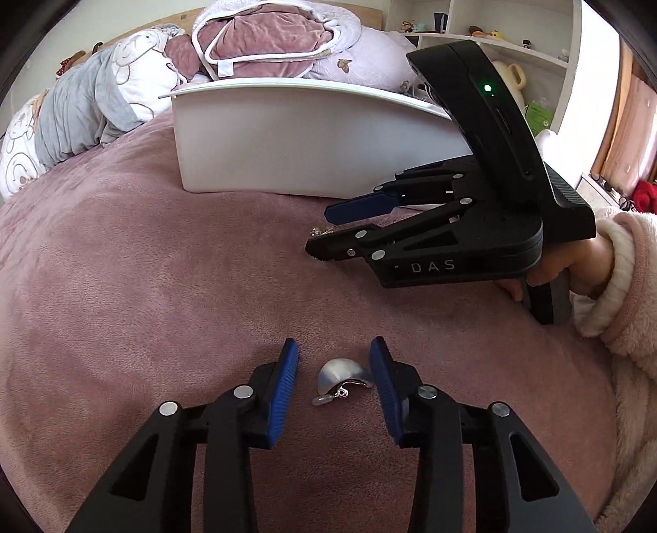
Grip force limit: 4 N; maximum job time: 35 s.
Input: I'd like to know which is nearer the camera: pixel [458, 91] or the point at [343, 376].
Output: Pixel [458, 91]
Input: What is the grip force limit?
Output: The grip force limit is 4 N.
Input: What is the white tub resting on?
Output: A pink blanket
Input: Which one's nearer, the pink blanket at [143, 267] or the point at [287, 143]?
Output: The pink blanket
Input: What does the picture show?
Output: A hand in a fluffy sleeve holds a black DAS gripper near a white tub on a pink blanket, while another gripper's jaws flank a small silver item.
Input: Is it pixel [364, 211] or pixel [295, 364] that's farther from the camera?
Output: Pixel [364, 211]
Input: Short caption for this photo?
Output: Robot grippers over a pink blanket
